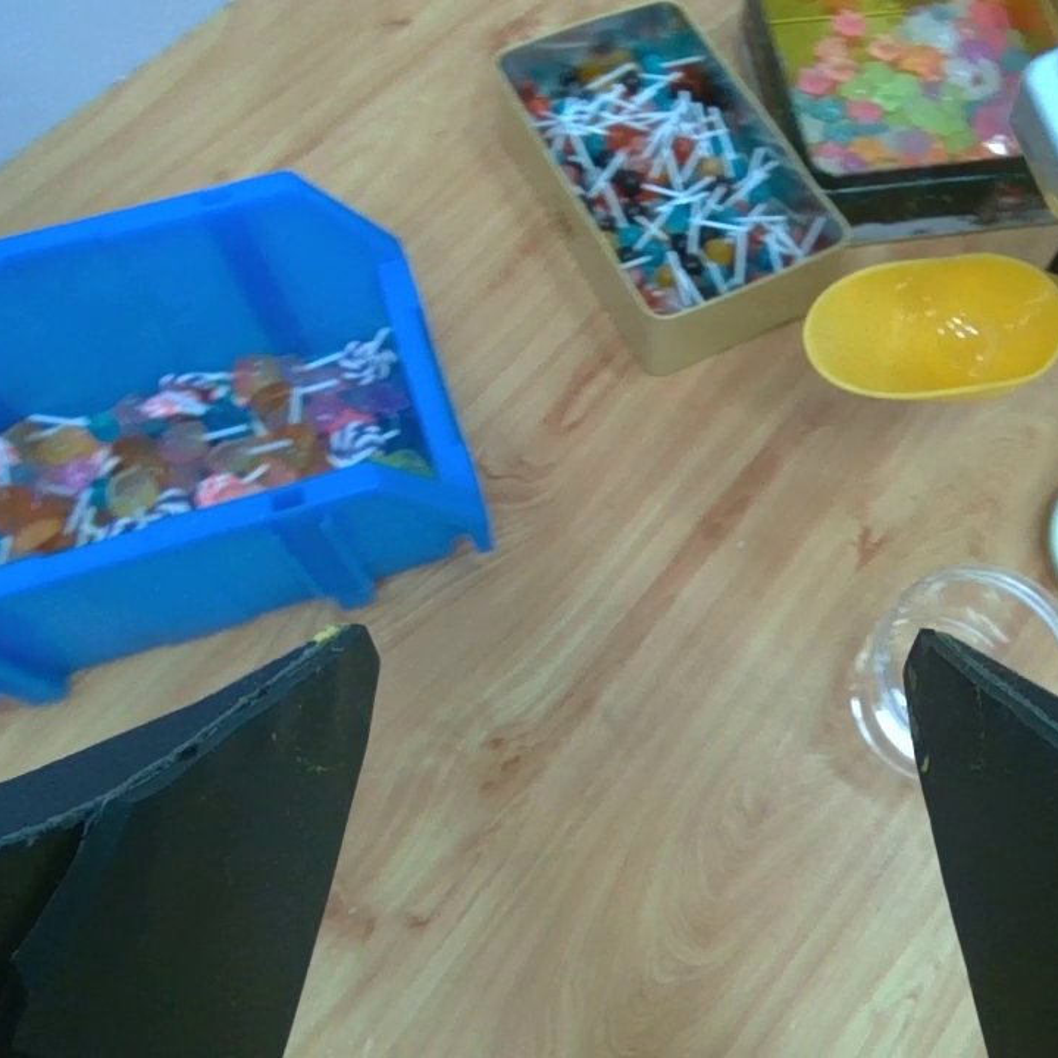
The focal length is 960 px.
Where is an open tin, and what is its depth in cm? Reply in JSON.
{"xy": [728, 309], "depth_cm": 46.0}
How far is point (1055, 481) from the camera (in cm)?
47.7
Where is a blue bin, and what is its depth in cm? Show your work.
Location: (88, 243)
Endpoints: (41, 230), (140, 651)
Span in pixels = √((140 - 41)² + (651 - 230)²) = 432 px
Real span ≈ 17.4 cm
Distance = focal length × real span / span in pixels = 960 × 17.4 / 432 = 38.7 cm
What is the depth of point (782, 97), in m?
0.50
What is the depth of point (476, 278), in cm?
50.8
